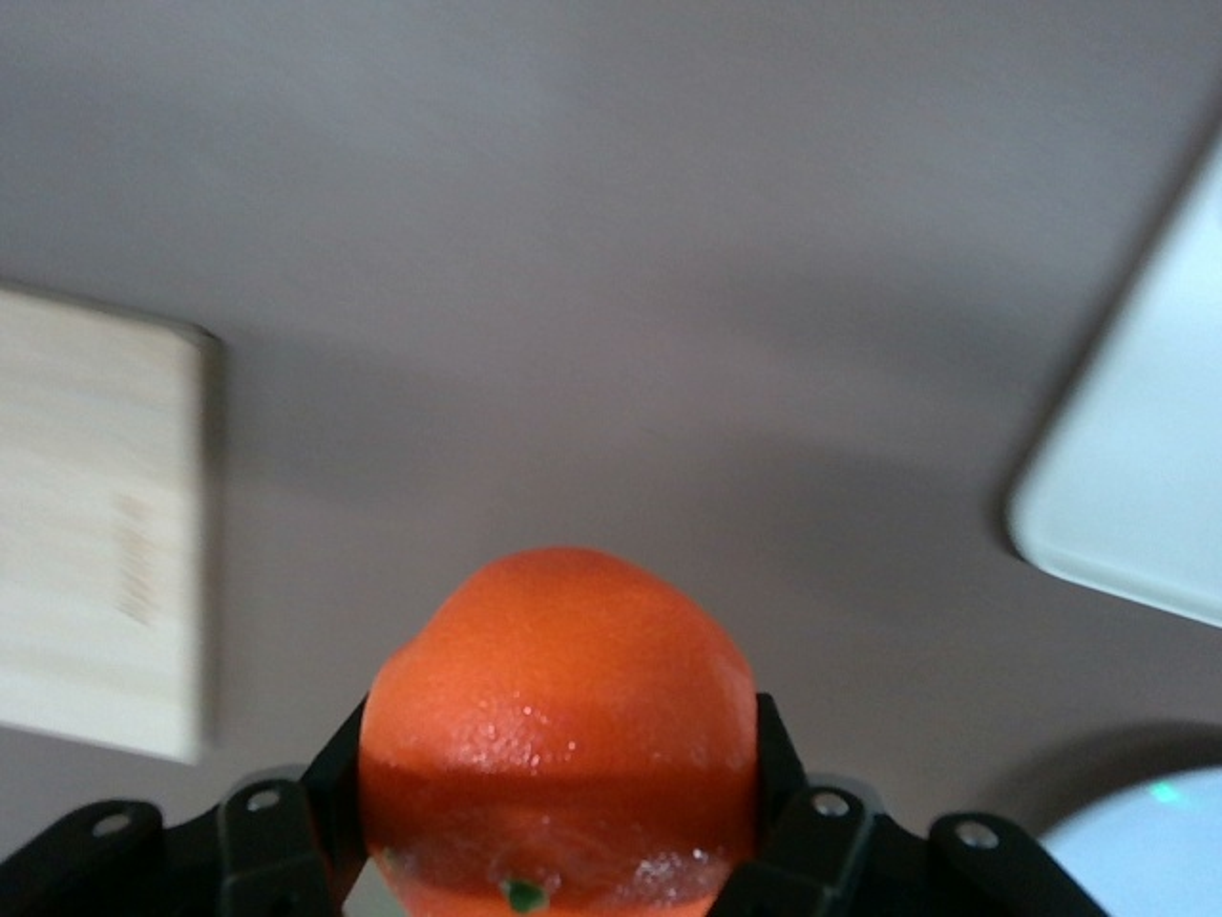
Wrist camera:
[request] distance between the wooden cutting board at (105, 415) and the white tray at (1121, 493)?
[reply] In the real scene, the wooden cutting board at (105, 415) and the white tray at (1121, 493) are separated by 455 mm, point to point.
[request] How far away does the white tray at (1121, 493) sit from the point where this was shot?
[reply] The image puts the white tray at (1121, 493) at a depth of 331 mm.
